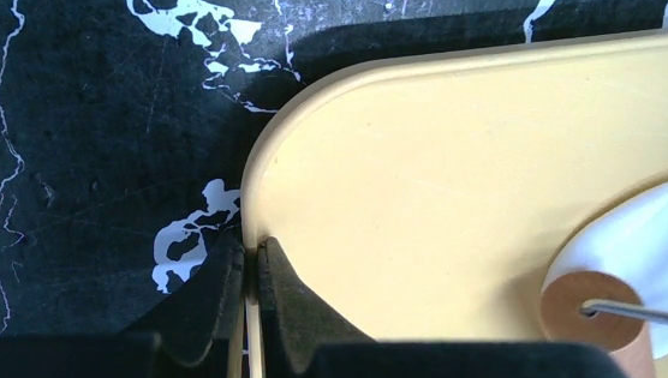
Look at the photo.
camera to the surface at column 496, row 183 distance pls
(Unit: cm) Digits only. 16.5
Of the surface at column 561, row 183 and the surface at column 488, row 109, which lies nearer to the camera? surface at column 488, row 109
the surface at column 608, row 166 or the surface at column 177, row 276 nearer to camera surface at column 177, row 276
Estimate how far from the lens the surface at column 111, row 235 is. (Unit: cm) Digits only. 13.2
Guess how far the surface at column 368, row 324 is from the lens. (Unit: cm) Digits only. 18.4
